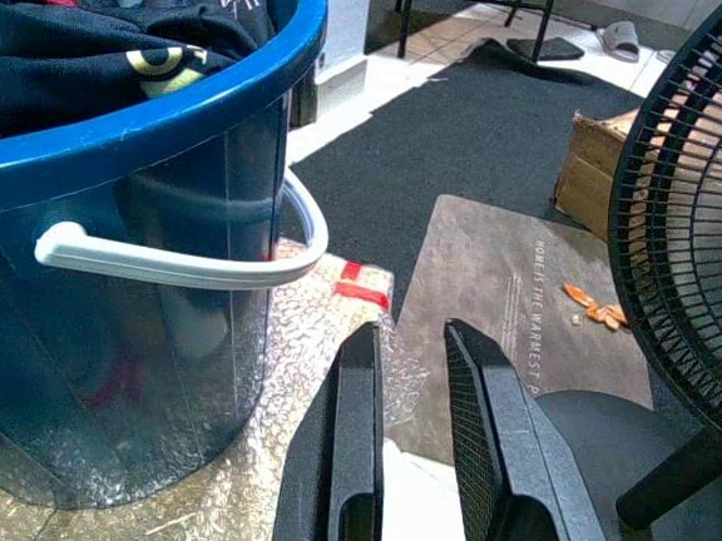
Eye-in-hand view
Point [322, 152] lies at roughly 1059 mm from the camera.
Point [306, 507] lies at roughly 67 mm from the camera.
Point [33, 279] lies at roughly 155 mm from the camera.
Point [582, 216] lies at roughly 974 mm from the camera.
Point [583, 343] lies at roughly 781 mm from the camera.
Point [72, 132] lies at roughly 132 mm from the camera.
